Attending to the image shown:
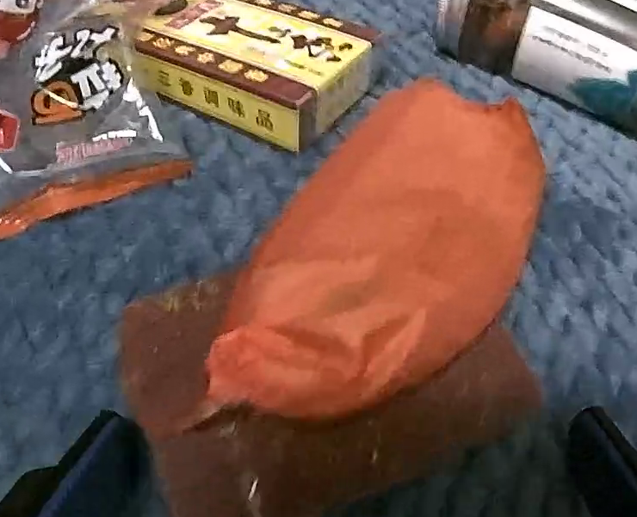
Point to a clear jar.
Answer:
(607, 56)

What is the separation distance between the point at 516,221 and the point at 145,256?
106mm

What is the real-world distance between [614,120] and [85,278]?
0.659 ft

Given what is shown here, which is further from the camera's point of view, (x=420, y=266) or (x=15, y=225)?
(x=15, y=225)

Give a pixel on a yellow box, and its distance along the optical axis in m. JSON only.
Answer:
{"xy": [254, 64], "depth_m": 0.167}

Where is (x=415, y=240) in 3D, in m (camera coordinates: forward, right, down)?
(0.133, 0.024, -0.005)

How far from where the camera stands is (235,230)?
151 mm

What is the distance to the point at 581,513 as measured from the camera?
0.099 metres

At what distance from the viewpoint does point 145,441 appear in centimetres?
10.8

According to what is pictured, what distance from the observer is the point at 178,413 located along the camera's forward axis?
10.3 cm

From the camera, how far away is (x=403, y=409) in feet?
0.340

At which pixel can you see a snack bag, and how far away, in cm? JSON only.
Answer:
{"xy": [64, 82], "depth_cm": 15.5}

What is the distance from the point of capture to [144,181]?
15.9 centimetres

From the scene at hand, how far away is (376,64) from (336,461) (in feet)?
0.486

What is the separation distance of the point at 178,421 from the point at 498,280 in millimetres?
83

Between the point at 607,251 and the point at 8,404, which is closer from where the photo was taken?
the point at 8,404

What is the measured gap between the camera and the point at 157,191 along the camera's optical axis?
0.160 metres

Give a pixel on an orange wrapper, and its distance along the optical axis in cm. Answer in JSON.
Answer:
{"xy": [400, 254], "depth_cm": 12.8}

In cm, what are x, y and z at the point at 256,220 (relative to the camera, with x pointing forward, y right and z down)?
(15.3, -1.8, -1.1)

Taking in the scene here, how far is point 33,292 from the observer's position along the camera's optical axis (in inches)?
5.27

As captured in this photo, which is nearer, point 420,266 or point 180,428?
point 180,428
